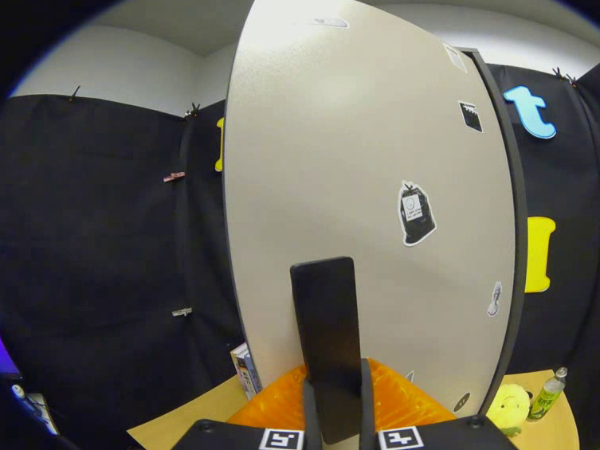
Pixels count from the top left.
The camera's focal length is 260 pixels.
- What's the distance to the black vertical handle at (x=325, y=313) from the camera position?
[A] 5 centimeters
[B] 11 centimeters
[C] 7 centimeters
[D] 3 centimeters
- [B] 11 centimeters
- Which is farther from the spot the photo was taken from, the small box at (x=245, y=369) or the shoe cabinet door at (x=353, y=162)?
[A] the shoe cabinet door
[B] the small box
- [B] the small box
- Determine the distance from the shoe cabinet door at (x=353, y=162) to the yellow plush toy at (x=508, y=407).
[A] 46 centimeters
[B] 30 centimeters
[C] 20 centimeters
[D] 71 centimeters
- [D] 71 centimeters
